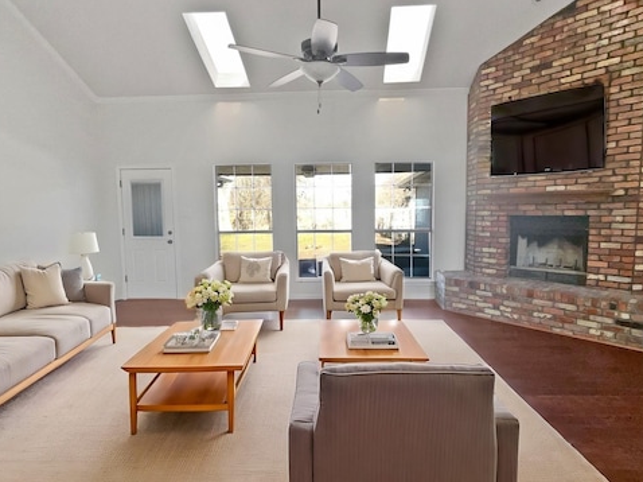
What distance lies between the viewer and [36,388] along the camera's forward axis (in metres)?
3.44

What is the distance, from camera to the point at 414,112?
6234mm

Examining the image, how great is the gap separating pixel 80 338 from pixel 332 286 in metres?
2.58

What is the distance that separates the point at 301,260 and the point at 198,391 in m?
3.79

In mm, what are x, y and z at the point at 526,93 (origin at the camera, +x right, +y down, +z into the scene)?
(2488, -1780, 4989)

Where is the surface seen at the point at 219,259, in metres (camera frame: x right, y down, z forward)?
(-1.50, 0.27, 6.31)

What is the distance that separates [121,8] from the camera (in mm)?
4879

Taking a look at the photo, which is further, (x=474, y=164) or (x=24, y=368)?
(x=474, y=164)

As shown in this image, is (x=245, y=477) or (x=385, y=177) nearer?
(x=245, y=477)

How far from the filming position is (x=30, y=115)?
501 cm

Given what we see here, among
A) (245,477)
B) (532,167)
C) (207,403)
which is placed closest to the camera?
(245,477)

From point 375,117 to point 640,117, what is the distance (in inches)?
130

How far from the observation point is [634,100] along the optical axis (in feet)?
13.3

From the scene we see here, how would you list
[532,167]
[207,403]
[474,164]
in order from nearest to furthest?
[207,403] < [532,167] < [474,164]

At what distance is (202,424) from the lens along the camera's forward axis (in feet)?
9.31

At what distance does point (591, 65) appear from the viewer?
436cm

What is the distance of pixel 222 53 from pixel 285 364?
448 centimetres

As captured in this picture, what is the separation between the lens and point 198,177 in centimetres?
650

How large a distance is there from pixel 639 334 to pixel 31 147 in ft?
22.7

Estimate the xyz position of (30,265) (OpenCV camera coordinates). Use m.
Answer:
(-2.98, 0.26, 4.43)

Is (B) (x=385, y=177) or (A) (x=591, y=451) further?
(B) (x=385, y=177)

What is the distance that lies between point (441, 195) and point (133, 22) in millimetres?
4636

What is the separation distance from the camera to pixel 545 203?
4939 millimetres
